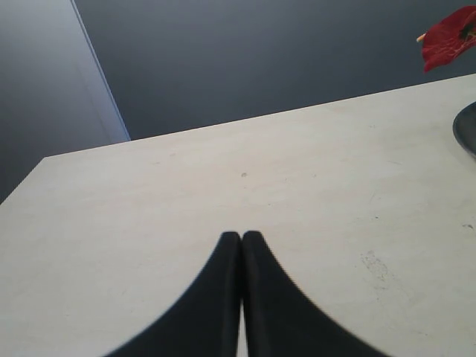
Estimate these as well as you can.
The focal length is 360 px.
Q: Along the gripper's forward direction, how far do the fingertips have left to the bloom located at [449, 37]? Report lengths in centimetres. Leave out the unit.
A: 36.2
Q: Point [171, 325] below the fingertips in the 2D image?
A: yes
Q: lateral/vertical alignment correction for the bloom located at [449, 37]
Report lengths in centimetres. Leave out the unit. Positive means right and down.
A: (+25.1, -5.6)
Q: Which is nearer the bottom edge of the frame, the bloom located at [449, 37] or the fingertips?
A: the fingertips
